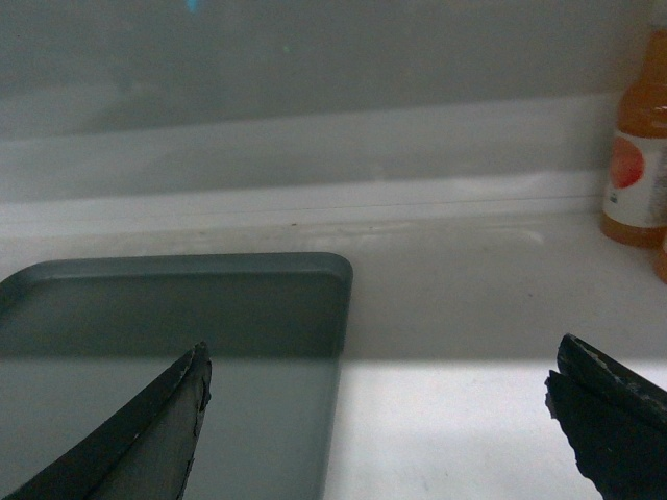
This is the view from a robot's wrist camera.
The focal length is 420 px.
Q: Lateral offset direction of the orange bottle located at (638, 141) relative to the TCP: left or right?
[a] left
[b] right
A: [b]
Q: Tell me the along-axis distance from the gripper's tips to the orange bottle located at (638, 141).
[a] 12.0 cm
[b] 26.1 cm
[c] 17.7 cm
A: [b]
